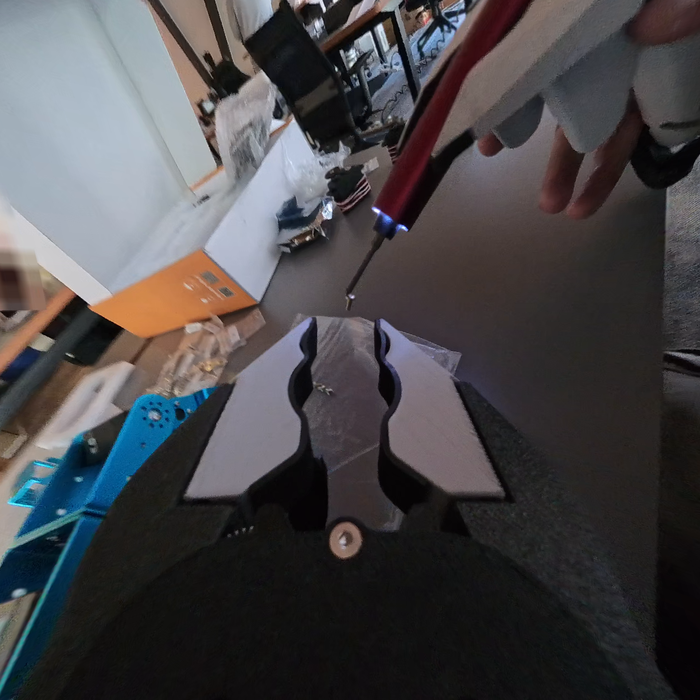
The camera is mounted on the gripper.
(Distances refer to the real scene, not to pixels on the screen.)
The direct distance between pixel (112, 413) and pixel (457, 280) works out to 46 centimeters.
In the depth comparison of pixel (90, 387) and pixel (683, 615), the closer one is pixel (683, 615).
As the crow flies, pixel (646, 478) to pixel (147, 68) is 73 centimeters.
